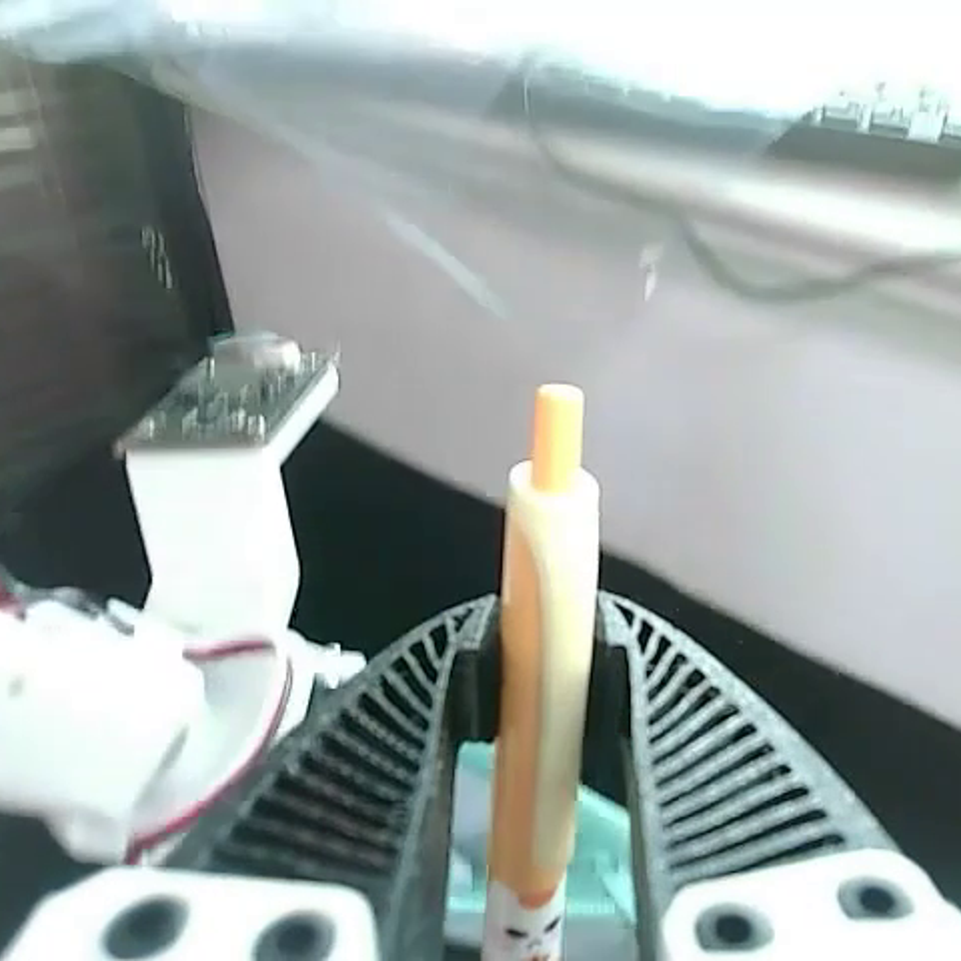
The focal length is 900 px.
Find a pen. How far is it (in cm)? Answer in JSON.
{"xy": [547, 563], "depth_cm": 11.7}
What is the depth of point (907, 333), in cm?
40.2
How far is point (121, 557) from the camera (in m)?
0.59
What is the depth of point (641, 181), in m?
0.41
